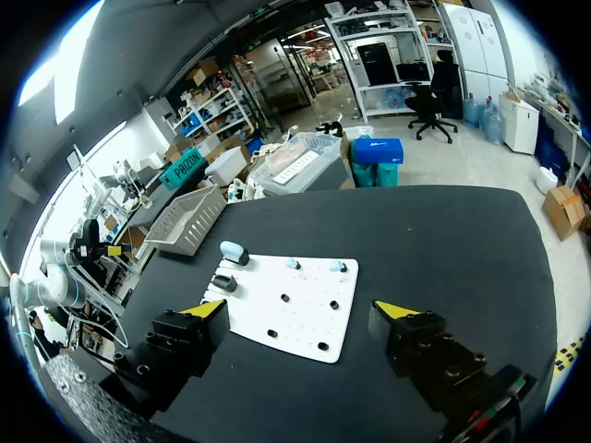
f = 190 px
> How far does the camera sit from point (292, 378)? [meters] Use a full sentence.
Measured from the camera, point (292, 378) is 0.209 meters away.
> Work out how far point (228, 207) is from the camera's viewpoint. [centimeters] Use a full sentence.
The camera sees point (228, 207) at a depth of 60.6 centimeters.
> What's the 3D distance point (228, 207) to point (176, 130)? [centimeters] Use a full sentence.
The distance separating point (228, 207) and point (176, 130) is roughly 491.6 centimeters.
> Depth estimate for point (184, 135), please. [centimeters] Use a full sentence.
From the viewpoint of this photo, point (184, 135) is 359.2 centimeters away.
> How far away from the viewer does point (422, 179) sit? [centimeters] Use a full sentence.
From the viewpoint of this photo, point (422, 179) is 136.0 centimeters away.
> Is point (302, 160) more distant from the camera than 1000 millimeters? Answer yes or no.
No
